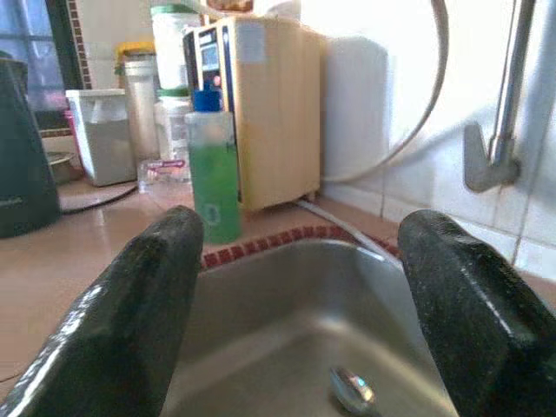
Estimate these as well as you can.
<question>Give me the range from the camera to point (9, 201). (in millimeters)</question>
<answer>Looks like 500 millimeters.</answer>
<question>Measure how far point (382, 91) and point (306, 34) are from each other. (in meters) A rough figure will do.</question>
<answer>Around 0.14 meters.</answer>
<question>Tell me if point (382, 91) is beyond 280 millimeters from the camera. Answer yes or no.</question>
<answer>Yes</answer>
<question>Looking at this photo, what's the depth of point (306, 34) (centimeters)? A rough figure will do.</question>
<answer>51 centimeters, roughly.</answer>
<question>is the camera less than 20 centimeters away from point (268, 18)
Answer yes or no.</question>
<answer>No</answer>
